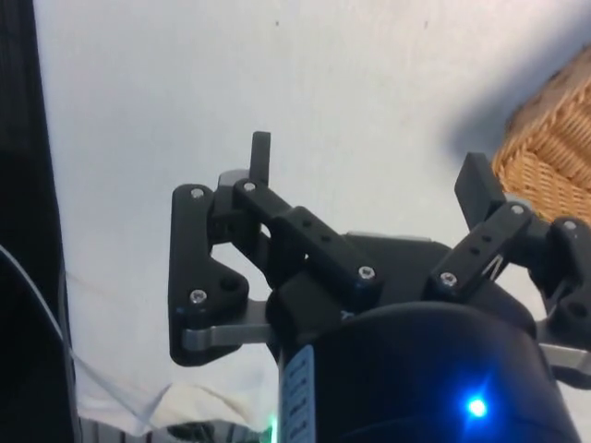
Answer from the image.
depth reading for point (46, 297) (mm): 693
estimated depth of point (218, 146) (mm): 515
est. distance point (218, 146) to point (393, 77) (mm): 167
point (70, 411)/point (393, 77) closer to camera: point (393, 77)
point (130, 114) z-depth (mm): 497
